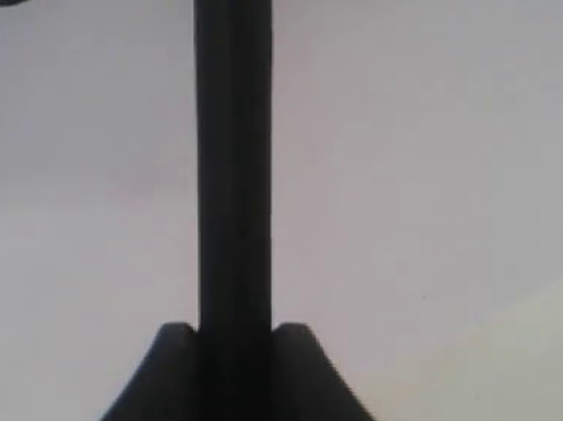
Depth estimate for point (341, 110), please.
[1] 17.3 cm
[2] 48.7 cm
[3] 29.1 cm
[1]
Camera-to-point (382, 221) range?
[1] 10.6 cm
[2] 32.5 cm
[3] 18.6 cm
[3]
How far does point (221, 26) sit from point (341, 110)?
[1] 7.9 cm
[2] 15.6 cm
[3] 30.5 cm
[4] 59.8 cm
[1]
In this picture, how far from the camera is point (221, 26)?
[1] 9.7 cm
[2] 17.8 cm
[3] 32.8 cm
[1]
In terms of distance from the camera, does point (12, 79) exceed point (524, 347)?
[1] Yes
[2] No
[2]
